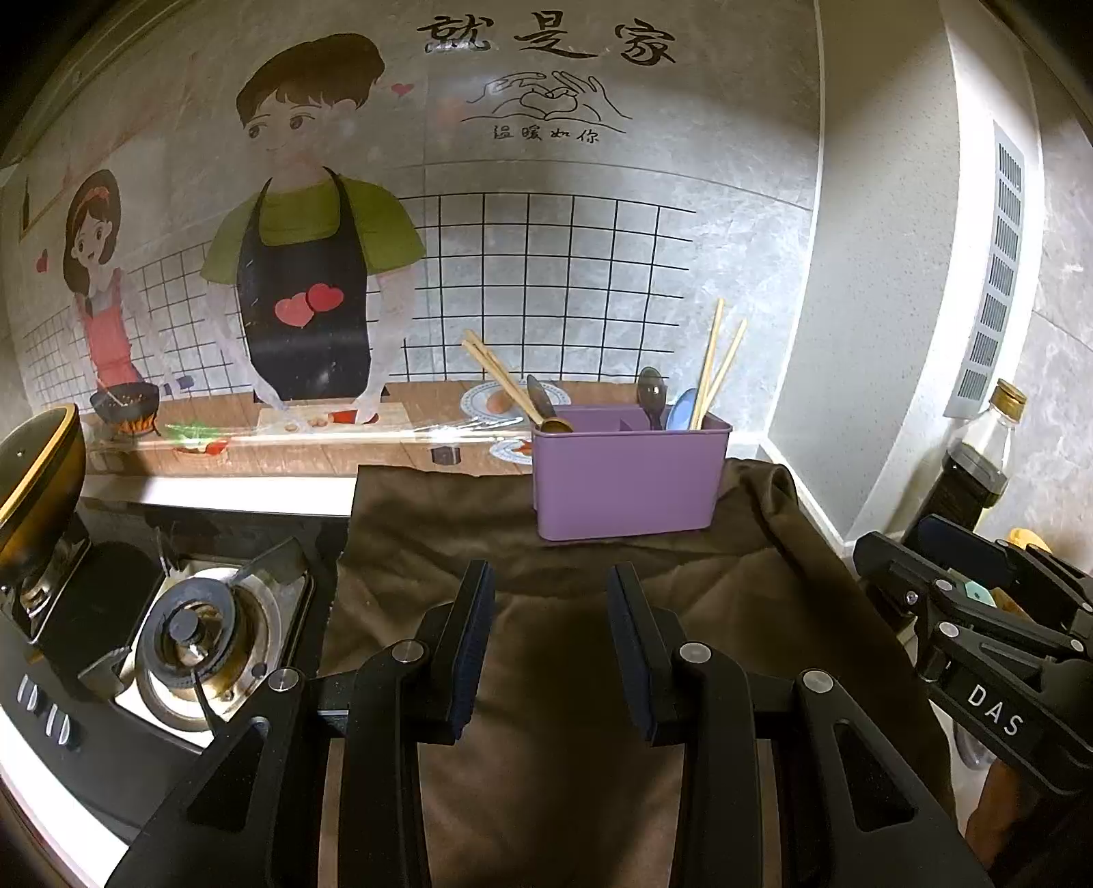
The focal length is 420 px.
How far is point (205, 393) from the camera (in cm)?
40.4
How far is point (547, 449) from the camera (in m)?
0.35
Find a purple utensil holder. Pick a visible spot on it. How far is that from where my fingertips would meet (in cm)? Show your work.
Where the fingertips would meet: pixel (547, 570), depth: about 13.1 cm
Purple utensil holder: pixel (601, 479), depth: about 36.9 cm
Ahead = object depth - fingertip depth = 36.9 - 13.1 = 23.8 cm
Right of the fingertips: about 4.7 cm
Down from the fingertips: about -1.9 cm
Total distance = sqrt(ahead^2 + right^2 + down^2) = sqrt(23.8^2 + 4.7^2 + (-1.9)^2) = 24.3 cm
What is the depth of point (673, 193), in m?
0.33
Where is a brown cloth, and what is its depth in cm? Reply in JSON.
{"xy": [552, 790], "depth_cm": 21.1}
